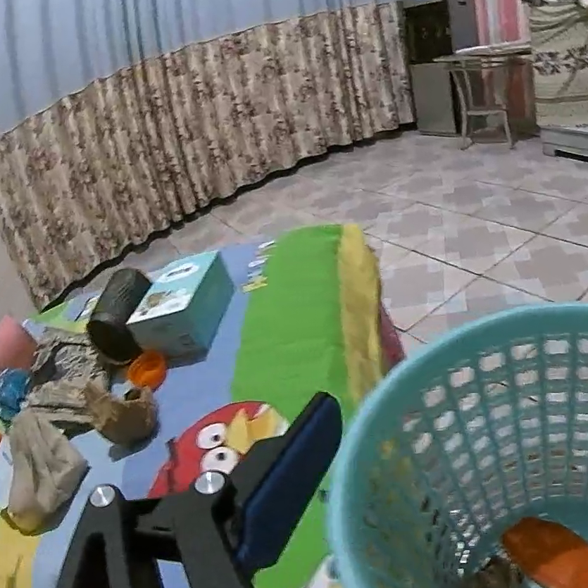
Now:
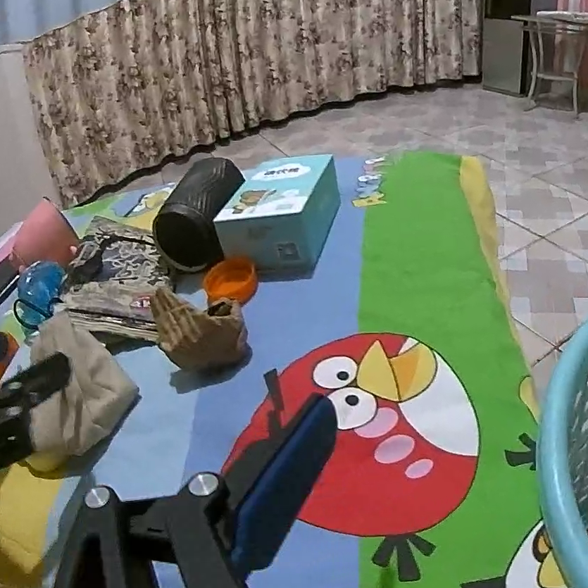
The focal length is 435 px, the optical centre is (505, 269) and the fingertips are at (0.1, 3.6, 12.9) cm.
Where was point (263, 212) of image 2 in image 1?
[160, 312]
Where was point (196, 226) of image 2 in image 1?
[116, 329]
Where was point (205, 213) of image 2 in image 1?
[122, 317]
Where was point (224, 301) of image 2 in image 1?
[135, 388]
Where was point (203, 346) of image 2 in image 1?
[122, 425]
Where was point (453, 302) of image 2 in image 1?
[302, 368]
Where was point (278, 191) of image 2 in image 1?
[172, 292]
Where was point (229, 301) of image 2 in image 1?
[140, 387]
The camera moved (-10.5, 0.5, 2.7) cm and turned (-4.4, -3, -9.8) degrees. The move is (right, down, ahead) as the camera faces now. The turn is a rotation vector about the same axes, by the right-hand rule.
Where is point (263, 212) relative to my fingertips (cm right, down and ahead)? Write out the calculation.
Match in image 1: (160, 312)
Lens distortion: too large to triangulate
Depth by eye: about 25.5 cm
Right of the camera: about -16.1 cm
Down from the camera: about -3.8 cm
From the fingertips = (right, down, depth) - fingertips = (-16.1, -3.8, 25.5) - (0.1, 3.6, 12.9) = (-16.2, -7.4, 12.6) cm
Between the fingers? no
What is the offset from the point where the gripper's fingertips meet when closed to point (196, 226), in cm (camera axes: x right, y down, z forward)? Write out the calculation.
Match in image 1: (116, 329)
Lens distortion: too large to triangulate
Depth by eye: about 24.8 cm
Right of the camera: about -21.7 cm
Down from the camera: about -3.0 cm
From the fingertips = (right, down, depth) - fingertips = (-21.7, -3.0, 24.8) - (0.1, 3.6, 12.9) = (-21.8, -6.6, 11.9) cm
Between the fingers? no
